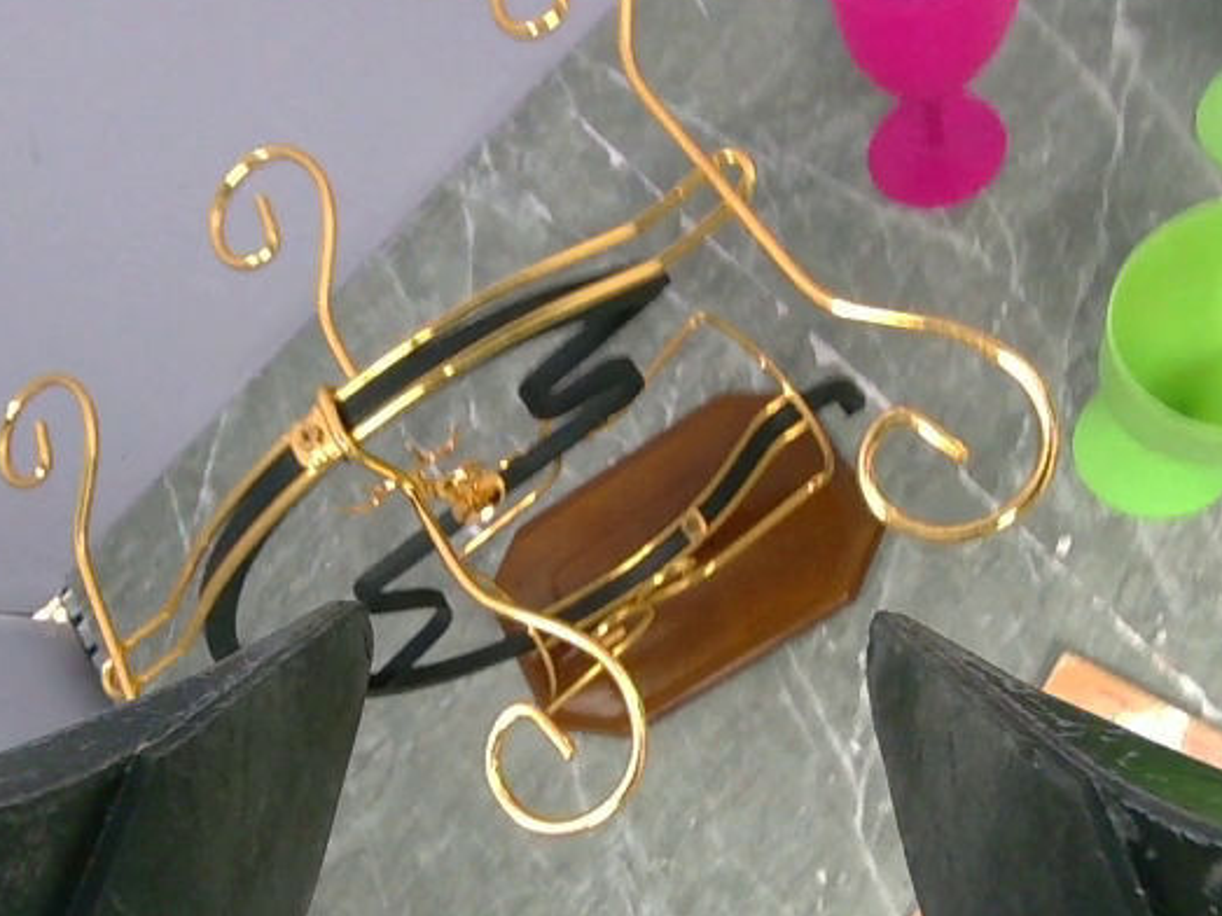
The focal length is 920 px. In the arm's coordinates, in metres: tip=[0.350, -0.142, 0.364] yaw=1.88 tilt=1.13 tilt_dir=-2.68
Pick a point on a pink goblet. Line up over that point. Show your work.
Pink goblet: pixel (924, 15)
Where the gripper would land: (857, 699)
Error right in the image ≈ 0.059 m
Error up in the image ≈ 0.263 m
Image right, in the arm's axes = (cos(yaw), sin(yaw)) = (cos(1.88), sin(1.88)) = (-0.304, 0.953)
Image up, in the arm's axes = (-sin(yaw), cos(yaw)) = (-0.953, -0.304)
Move = error right × image right + error up × image up = 0.059 × (-0.304, 0.953) + 0.263 × (-0.953, -0.304) = (-0.269, -0.024) m
Goal = tip + move = (0.350, -0.142) + (-0.269, -0.024) = (0.081, -0.166) m
Length of the move = √((-0.269)² + (-0.024)²) = 0.270 m
Already lined up (within 0.02 m)? 0.270 ≥ 0.02, so no
